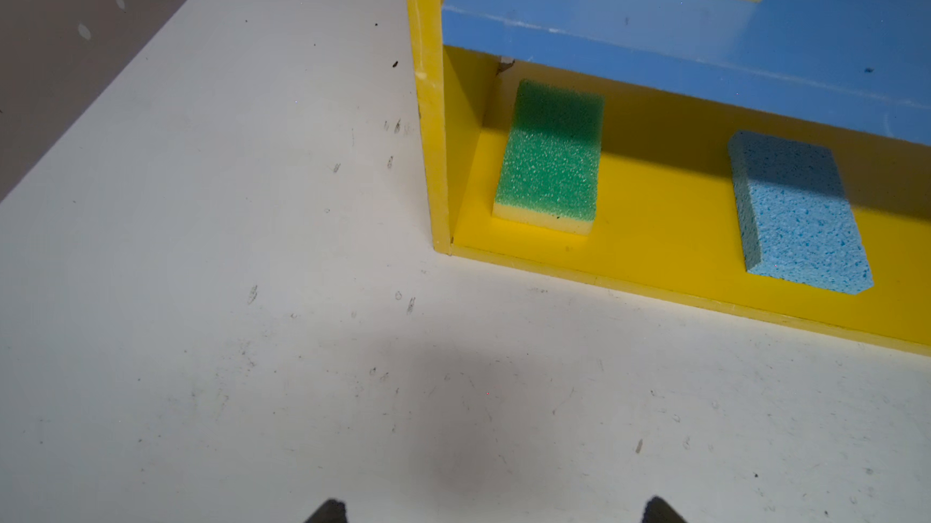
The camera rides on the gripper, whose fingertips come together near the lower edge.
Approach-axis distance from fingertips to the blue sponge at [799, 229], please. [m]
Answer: about 0.183 m
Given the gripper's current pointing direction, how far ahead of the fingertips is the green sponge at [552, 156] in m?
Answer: about 0.206 m
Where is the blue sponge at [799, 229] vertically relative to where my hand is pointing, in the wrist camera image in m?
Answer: up by 0.021 m
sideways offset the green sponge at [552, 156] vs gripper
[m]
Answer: right by 0.042 m
